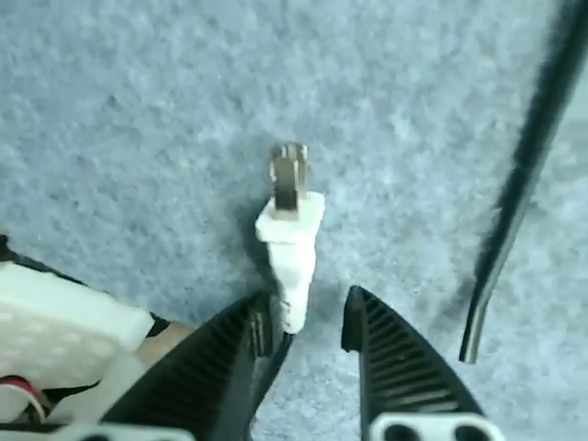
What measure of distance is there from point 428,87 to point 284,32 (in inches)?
1.40

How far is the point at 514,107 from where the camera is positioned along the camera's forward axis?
96 mm

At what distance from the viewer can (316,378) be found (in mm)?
145

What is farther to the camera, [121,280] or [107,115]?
[121,280]

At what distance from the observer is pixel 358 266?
0.122 meters

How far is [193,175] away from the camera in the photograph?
0.114m

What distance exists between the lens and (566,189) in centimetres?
10.4

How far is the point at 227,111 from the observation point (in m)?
0.105

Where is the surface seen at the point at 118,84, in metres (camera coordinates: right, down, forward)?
(-0.047, -0.034, 0.105)

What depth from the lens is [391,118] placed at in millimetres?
101

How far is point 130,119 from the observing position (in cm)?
10.9

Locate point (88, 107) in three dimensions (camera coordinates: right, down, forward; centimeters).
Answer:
(-5.6, -3.0, 10.9)

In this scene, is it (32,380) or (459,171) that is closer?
(459,171)

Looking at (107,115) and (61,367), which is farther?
(61,367)

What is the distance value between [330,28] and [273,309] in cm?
7.6

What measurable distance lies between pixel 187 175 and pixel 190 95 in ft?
0.072

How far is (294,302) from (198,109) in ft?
0.190
